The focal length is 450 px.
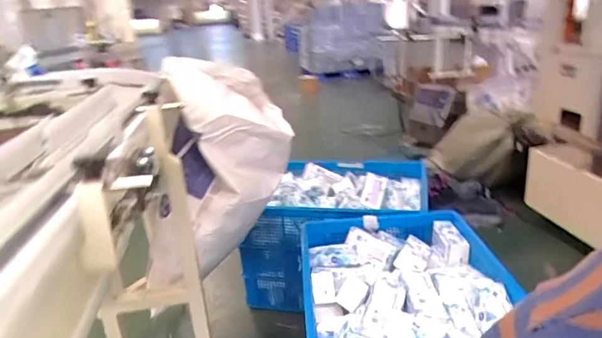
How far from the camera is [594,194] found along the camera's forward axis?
198.5 cm

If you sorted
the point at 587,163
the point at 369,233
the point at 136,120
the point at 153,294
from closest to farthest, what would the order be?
the point at 136,120
the point at 153,294
the point at 369,233
the point at 587,163

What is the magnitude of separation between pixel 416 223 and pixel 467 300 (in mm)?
404

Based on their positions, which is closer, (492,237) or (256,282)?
(256,282)

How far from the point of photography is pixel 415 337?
1.073 m

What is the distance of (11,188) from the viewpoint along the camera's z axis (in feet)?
1.940

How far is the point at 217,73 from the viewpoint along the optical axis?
122.5 cm

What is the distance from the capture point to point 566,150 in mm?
2009

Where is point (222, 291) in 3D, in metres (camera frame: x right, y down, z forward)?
(-0.344, 0.540, 1.984)

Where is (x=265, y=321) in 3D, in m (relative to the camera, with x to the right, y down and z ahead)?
(-0.135, 0.583, 1.718)

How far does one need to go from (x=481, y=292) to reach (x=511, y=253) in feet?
3.633

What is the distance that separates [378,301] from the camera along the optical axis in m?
1.198

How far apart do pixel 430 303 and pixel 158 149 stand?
2.599 ft

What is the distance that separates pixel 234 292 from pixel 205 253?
0.769 m

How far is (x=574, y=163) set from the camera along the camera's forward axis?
78.24 inches

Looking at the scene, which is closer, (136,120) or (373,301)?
(136,120)

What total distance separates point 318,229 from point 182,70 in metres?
0.671

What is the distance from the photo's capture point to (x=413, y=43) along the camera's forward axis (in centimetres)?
273.1

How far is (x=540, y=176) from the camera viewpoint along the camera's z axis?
6.837 feet

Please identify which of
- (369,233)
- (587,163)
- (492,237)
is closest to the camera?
(369,233)

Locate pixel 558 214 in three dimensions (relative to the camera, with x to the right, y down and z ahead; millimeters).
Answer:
(1186, 210, 2079)

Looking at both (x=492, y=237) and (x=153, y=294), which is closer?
(x=153, y=294)

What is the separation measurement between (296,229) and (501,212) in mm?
1189
